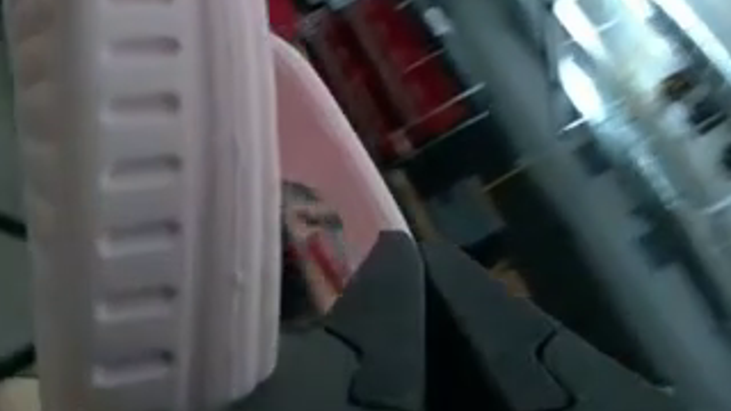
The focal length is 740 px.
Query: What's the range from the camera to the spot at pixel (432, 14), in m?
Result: It's 5.33 m away.
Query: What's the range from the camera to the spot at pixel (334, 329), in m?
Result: It's 0.08 m away.
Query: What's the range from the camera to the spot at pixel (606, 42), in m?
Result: It's 4.69 m away.
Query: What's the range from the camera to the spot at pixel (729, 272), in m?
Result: It's 4.27 m away.
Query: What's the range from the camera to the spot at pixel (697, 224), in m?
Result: It's 4.31 m away.
